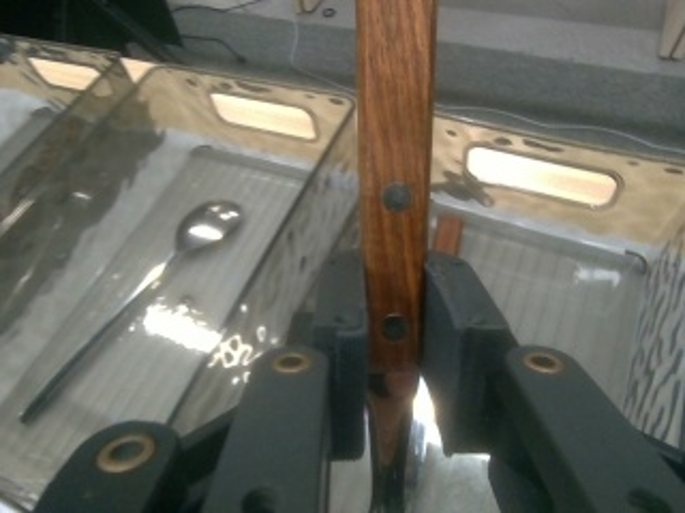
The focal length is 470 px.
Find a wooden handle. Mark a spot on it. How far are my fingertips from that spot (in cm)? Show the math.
Where the fingertips would meet: pixel (387, 283), depth ≈ 11.2 cm
Wooden handle: pixel (397, 22), depth ≈ 7.6 cm
Forward = object depth − fingertip depth = 7.6 − 11.2 = -3.6 cm
Right of the fingertips ≈ -0.1 cm
Down from the fingertips ≈ -4.5 cm
Distance = √(forward² + right² + down²) = √((-3.6)² + (-0.1)² + (-4.5)²) = 5.8 cm
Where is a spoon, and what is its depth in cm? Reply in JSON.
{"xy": [210, 221], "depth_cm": 33.1}
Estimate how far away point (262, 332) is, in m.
0.24
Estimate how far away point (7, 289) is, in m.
0.29
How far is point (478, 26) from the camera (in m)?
1.56
